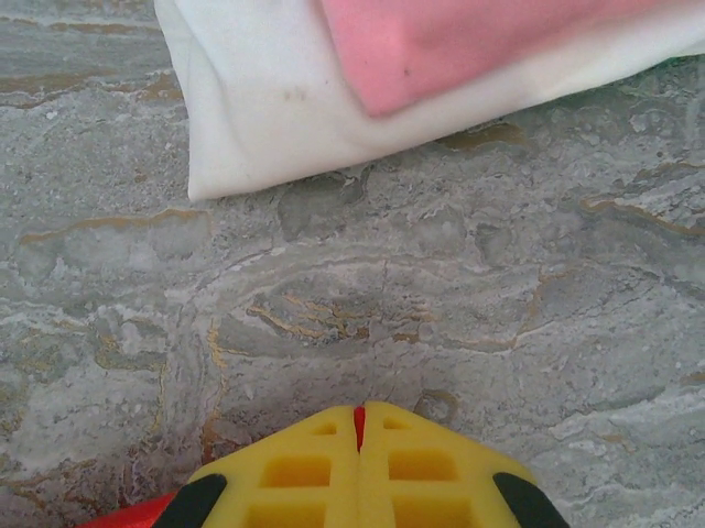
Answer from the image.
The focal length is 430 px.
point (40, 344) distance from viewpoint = 146 mm.
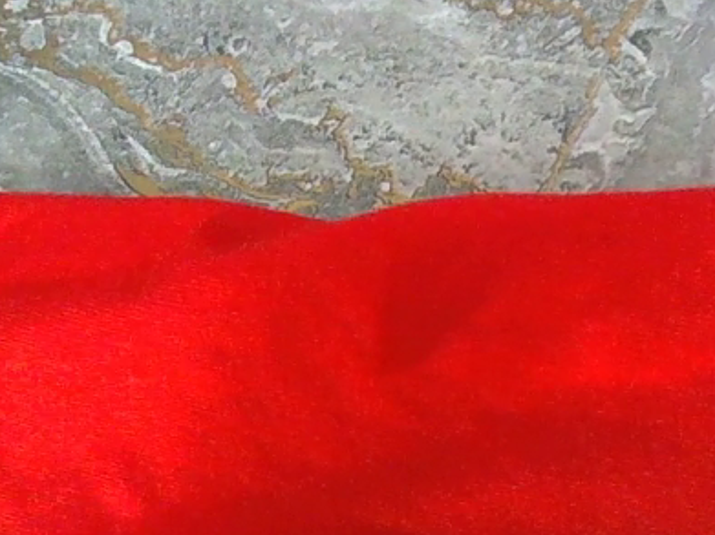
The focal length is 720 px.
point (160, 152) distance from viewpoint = 126 mm.
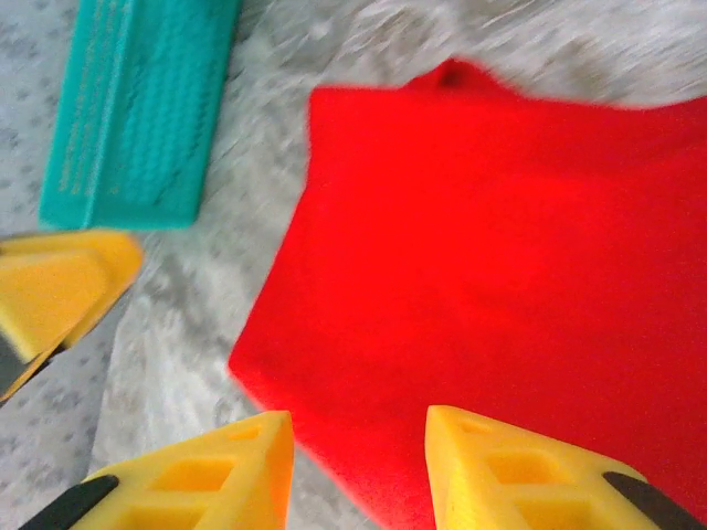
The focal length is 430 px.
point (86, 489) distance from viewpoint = 61 mm.
